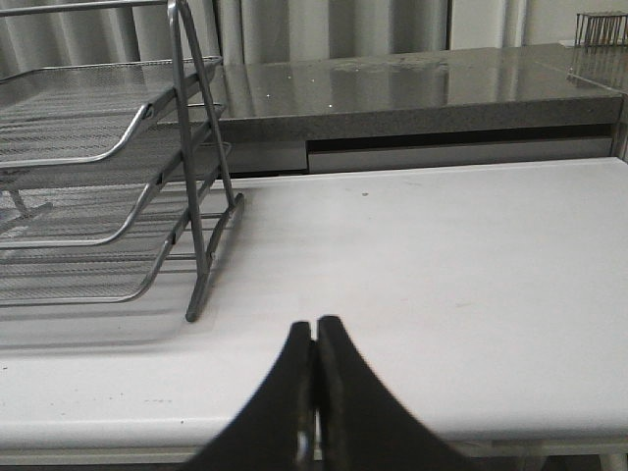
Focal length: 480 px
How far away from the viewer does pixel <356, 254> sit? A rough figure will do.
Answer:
53 centimetres
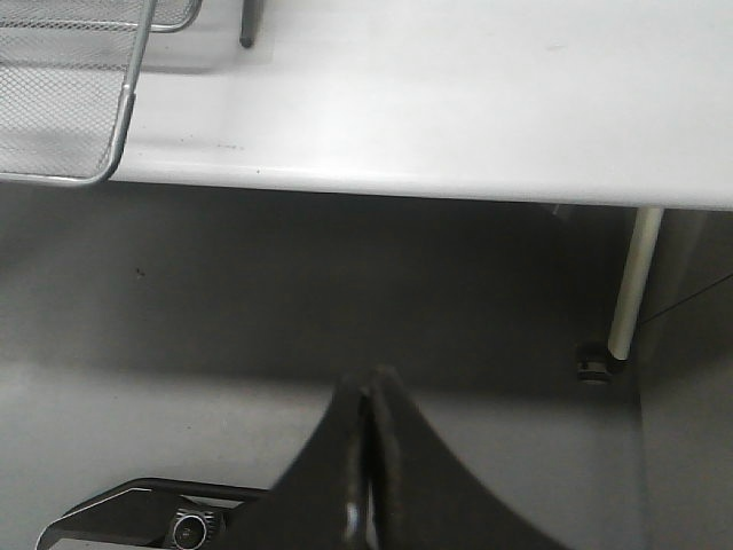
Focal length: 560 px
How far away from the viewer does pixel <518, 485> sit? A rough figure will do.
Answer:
101 centimetres
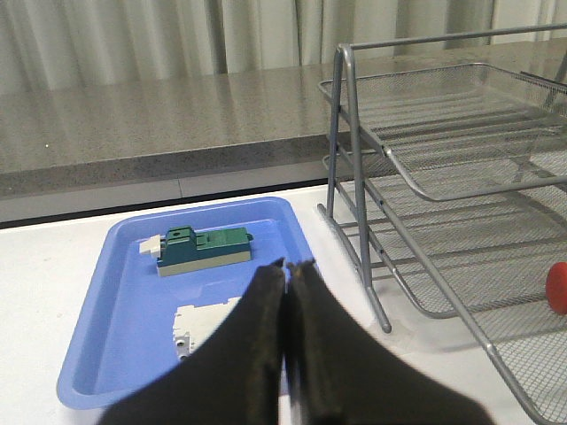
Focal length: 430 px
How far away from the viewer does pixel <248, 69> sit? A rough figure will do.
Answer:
122 centimetres
